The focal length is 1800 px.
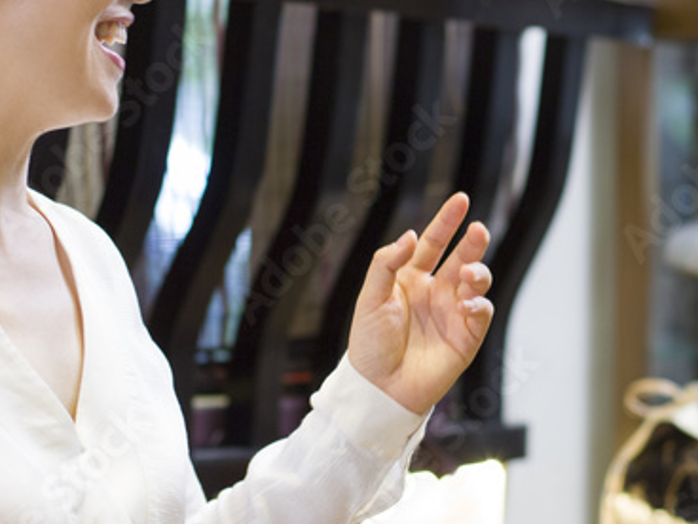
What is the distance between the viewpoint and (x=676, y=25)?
338 cm

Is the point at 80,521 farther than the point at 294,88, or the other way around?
the point at 294,88

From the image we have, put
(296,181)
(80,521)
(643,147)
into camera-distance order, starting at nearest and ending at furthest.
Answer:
(80,521) < (296,181) < (643,147)

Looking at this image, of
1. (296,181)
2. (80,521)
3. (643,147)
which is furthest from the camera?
(643,147)

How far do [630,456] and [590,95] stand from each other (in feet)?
2.65

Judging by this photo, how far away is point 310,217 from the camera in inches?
104

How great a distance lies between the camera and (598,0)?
3157 millimetres

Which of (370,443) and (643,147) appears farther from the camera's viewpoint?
(643,147)

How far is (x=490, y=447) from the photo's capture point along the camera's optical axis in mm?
2945

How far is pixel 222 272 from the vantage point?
2.46m

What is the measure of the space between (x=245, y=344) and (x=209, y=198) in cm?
24

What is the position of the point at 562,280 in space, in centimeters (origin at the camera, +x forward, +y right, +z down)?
(342, 41, 3)

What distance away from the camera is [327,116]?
2.62 meters

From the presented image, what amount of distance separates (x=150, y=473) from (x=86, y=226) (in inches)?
12.0

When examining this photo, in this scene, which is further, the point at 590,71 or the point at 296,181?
the point at 590,71

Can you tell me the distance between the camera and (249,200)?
247 centimetres

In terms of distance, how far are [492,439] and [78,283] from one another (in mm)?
1373

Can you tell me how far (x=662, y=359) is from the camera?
3.51m

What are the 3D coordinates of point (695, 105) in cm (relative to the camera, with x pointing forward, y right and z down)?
(354, 69, -31)

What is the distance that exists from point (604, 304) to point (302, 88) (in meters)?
1.02

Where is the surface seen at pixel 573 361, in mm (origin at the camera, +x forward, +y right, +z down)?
(3462, 435, 193)

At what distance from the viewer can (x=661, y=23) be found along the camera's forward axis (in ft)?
11.1

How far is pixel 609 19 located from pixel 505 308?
59 centimetres
